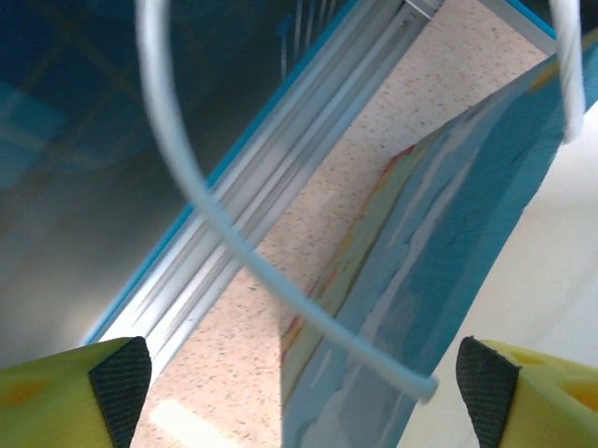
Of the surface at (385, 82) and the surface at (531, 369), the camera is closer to the surface at (531, 369).
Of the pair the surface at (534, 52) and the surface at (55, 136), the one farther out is the surface at (534, 52).
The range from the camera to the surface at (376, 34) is 371 mm.
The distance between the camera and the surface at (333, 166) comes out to 352 mm.
